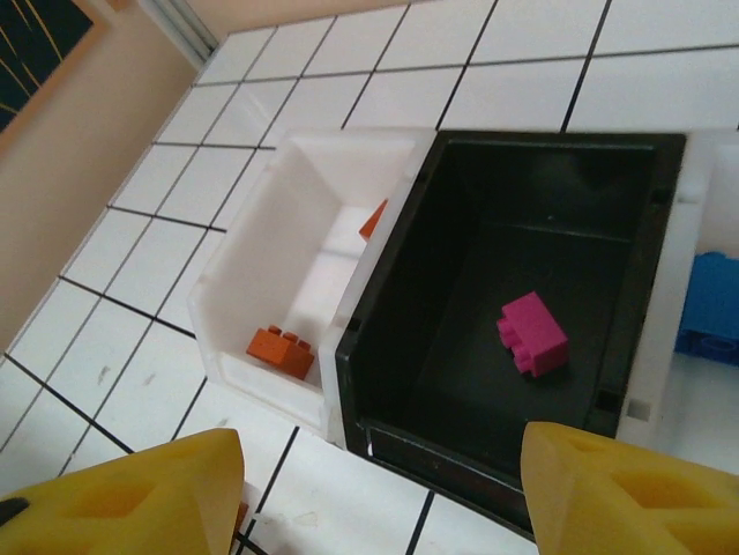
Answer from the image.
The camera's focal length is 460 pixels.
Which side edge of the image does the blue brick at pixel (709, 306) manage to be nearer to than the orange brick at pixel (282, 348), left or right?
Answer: right
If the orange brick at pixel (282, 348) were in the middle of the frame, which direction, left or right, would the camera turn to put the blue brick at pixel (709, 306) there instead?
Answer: right
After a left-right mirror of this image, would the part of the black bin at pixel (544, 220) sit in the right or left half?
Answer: left
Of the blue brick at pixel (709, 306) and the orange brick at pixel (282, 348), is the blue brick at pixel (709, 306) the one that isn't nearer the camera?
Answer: no
